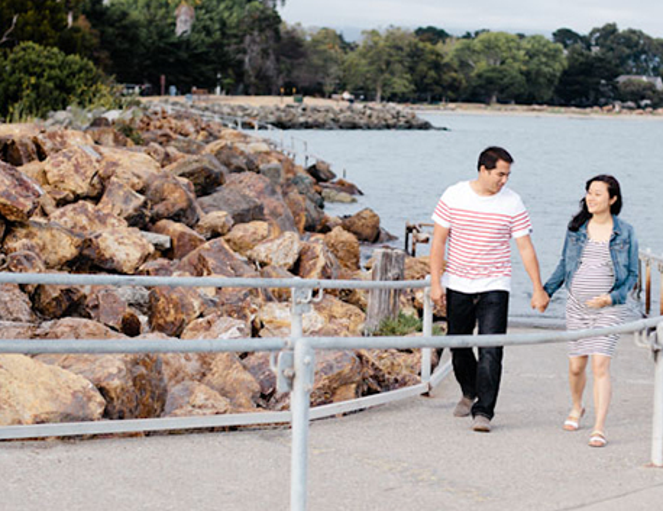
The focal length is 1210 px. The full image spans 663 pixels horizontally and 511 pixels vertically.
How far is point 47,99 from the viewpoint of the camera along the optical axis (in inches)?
1105

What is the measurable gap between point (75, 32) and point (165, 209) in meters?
40.8

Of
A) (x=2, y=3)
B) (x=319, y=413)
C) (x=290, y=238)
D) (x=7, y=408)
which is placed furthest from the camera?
(x=2, y=3)

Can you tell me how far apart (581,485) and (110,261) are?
8.09 m

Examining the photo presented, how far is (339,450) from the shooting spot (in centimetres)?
620

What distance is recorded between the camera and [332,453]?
613 cm

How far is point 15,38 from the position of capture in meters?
48.1

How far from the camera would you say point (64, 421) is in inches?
238

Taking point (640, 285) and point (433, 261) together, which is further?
point (640, 285)

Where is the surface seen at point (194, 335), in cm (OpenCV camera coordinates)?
(-104, 61, 930)

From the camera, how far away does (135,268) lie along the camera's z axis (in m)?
12.5

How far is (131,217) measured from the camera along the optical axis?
47.4 ft

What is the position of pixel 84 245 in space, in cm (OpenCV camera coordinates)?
(-245, -10, 1211)

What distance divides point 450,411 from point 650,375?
8.91ft

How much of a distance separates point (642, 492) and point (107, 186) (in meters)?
11.1

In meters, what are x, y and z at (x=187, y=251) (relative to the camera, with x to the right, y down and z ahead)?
(-1.69, -0.05, 14.26)

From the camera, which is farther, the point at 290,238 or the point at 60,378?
the point at 290,238

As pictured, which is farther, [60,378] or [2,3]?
[2,3]

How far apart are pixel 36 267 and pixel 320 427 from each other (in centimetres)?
490

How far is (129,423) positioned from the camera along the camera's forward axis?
6.10 m

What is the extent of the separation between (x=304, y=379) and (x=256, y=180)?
54.5 feet

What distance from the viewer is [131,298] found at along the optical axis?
10.4 metres

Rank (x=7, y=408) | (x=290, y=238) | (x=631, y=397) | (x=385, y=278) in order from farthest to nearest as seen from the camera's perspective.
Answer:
1. (x=290, y=238)
2. (x=385, y=278)
3. (x=631, y=397)
4. (x=7, y=408)
